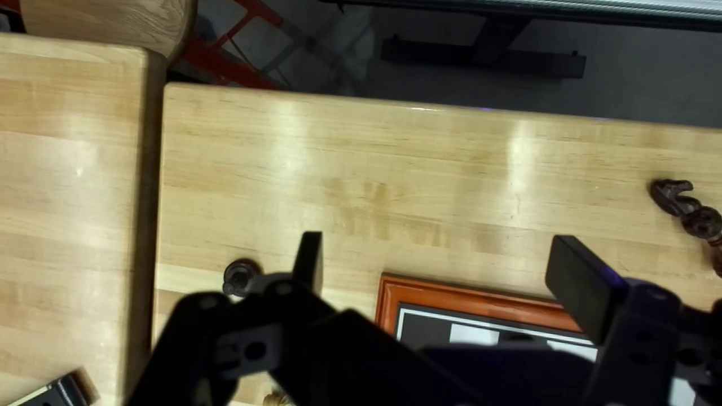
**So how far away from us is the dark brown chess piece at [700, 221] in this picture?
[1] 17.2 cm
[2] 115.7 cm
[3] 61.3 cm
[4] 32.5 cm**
[4] 32.5 cm

